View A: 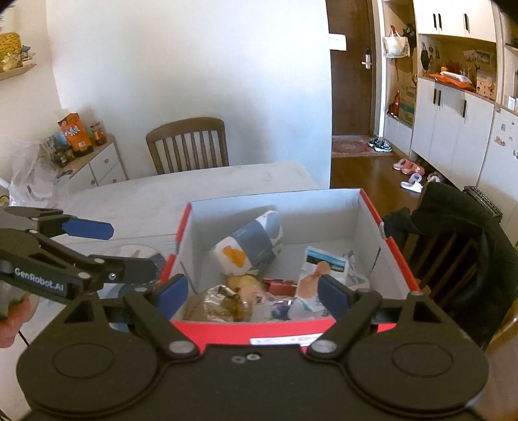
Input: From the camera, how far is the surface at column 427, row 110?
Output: 1.628m
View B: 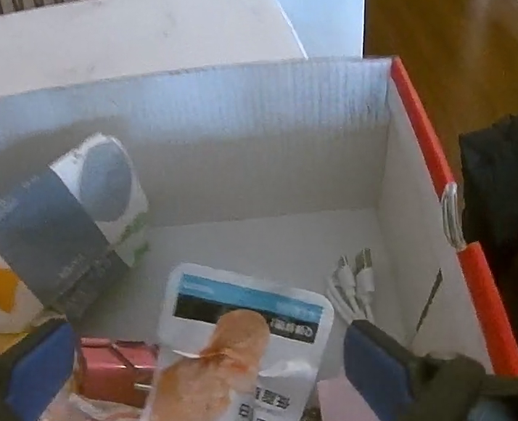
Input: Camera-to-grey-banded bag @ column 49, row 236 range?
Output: 0.235m
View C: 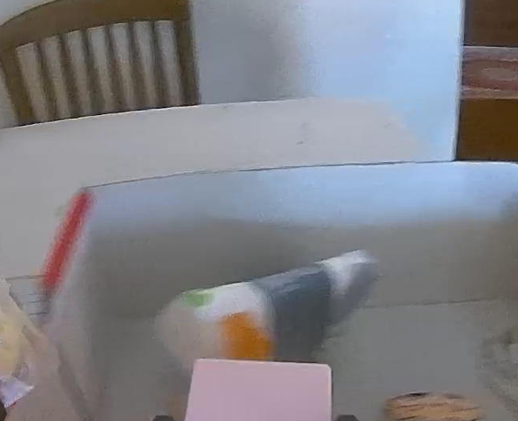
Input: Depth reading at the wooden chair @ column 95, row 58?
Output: 1.287m
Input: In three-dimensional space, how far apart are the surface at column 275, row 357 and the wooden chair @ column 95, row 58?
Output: 1.151m
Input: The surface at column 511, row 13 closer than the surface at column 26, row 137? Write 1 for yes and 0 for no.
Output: 0
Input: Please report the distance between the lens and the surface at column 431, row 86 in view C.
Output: 1.343m
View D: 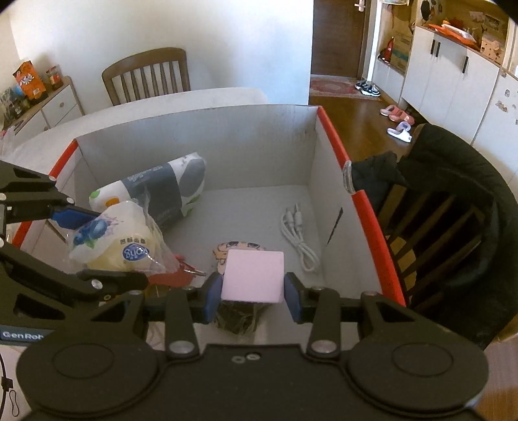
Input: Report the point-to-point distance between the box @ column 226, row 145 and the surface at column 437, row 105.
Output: 2.040m
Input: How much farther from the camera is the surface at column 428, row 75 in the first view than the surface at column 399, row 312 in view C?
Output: 1.025m
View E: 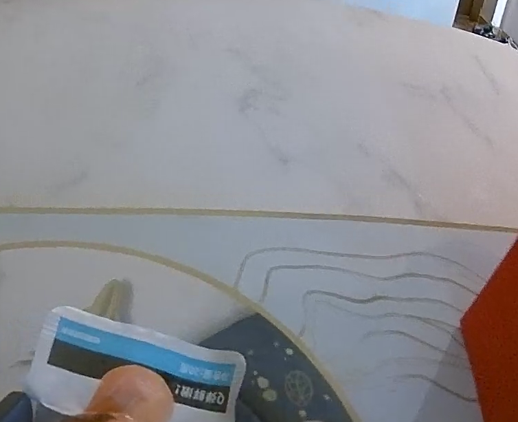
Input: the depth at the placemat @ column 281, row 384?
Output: 0.174m
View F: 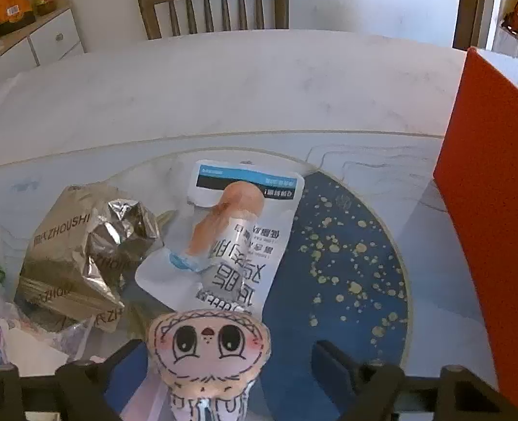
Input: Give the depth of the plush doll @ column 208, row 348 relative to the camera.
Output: 0.137m
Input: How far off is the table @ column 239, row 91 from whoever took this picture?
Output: 0.358m
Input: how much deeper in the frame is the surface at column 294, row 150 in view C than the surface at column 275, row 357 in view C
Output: 0.287m
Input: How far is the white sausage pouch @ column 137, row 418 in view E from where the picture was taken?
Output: 0.132m
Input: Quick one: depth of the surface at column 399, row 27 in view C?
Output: 1.268m
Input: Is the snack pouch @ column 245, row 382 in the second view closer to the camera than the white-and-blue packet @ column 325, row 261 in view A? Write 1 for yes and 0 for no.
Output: 1
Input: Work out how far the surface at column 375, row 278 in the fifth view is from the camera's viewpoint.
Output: 0.218m
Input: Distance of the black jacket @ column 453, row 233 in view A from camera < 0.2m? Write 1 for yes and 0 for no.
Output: 0
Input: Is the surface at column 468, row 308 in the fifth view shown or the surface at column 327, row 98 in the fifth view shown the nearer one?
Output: The surface at column 468, row 308 in the fifth view shown
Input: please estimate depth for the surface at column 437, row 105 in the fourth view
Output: 1.342m
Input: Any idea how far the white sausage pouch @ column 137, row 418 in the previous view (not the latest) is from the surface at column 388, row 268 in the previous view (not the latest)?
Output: 0.133m
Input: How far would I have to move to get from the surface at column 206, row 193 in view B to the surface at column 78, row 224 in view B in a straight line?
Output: 0.088m
